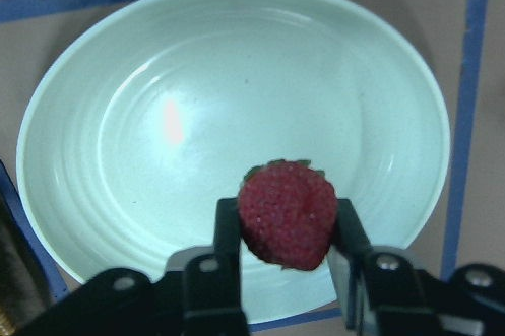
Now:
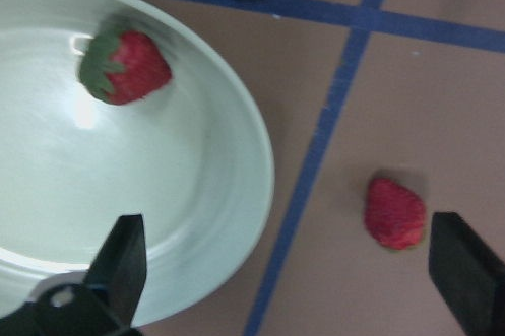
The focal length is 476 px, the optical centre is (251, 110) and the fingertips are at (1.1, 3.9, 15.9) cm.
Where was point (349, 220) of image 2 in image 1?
out of view
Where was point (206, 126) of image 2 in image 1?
[359, 84]
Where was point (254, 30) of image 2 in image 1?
out of view
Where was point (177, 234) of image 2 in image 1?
[356, 198]
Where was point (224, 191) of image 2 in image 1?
[392, 142]
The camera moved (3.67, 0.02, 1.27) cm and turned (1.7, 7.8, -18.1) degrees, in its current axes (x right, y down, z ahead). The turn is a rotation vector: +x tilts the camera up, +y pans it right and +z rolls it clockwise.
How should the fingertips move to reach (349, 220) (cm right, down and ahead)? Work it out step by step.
Match in image 1: out of view, so can't triangulate
Estimated depth ≈ 26.2 cm
Right of the camera = (x - centre x) · depth / focal length = (349 - 251) · 26.2 / 476 = 5.4 cm
Down from the camera = (y - centre y) · depth / focal length = (220 - 110) · 26.2 / 476 = 6.1 cm
From the fingertips = (right, down, depth) - fingertips = (5.4, 6.1, 26.2) - (1.1, 3.9, 15.9) = (4.3, 2.2, 10.3) cm
Between the fingers? no
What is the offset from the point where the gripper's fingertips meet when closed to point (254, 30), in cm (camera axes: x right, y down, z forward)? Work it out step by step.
Match in image 1: out of view, so can't triangulate
Estimated depth ≈ 20.2 cm
Right of the camera = (x - centre x) · depth / focal length = (254 - 251) · 20.2 / 476 = 0.1 cm
Down from the camera = (y - centre y) · depth / focal length = (30 - 110) · 20.2 / 476 = -3.4 cm
From the fingertips = (right, down, depth) - fingertips = (0.1, -3.4, 20.2) - (1.1, 3.9, 15.9) = (-1.0, -7.3, 4.3) cm
Between the fingers? no
